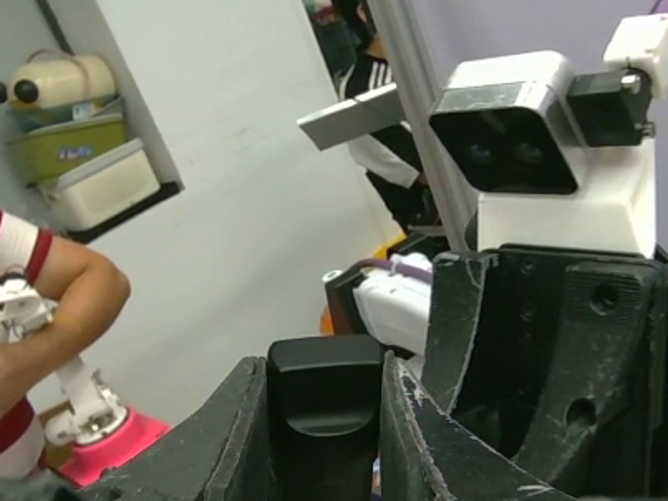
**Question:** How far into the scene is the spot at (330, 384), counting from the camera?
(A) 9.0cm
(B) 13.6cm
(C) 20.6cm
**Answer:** B

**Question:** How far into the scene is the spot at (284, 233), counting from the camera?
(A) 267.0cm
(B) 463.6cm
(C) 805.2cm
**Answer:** A

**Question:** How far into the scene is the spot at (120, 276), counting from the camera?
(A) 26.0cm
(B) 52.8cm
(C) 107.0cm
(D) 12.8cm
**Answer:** C

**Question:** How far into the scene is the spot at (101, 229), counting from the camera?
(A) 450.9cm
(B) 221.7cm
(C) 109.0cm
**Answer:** B

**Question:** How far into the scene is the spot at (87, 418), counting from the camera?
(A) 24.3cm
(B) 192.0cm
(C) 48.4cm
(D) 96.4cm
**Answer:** D

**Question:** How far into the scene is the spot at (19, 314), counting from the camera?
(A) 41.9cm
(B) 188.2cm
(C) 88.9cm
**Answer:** C

